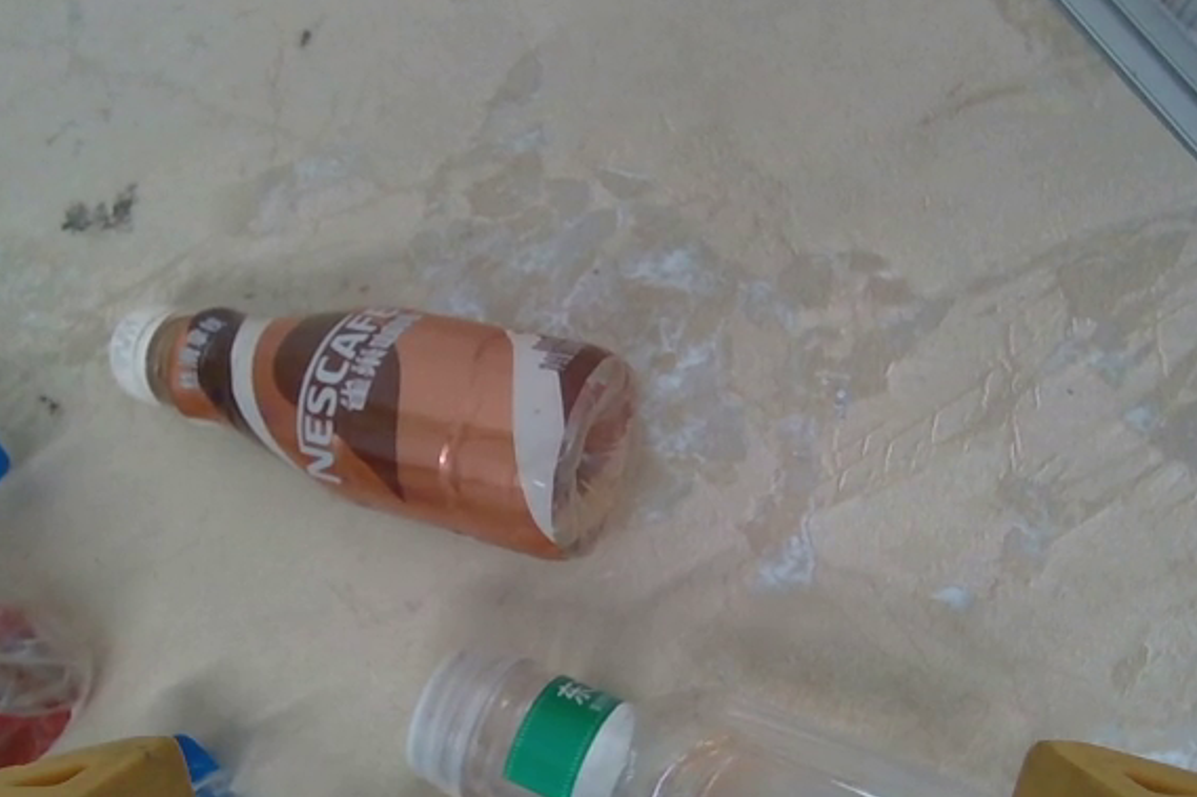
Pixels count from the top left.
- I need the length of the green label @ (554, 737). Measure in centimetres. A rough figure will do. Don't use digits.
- three centimetres
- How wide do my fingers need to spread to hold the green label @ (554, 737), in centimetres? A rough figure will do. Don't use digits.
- two centimetres
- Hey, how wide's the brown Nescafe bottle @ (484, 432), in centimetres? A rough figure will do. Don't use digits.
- five centimetres
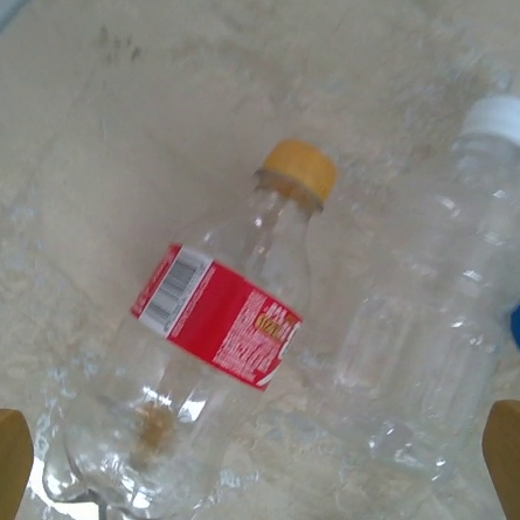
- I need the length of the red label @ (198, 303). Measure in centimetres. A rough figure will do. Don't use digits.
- five centimetres
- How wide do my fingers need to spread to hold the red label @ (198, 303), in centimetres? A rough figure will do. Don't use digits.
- three centimetres
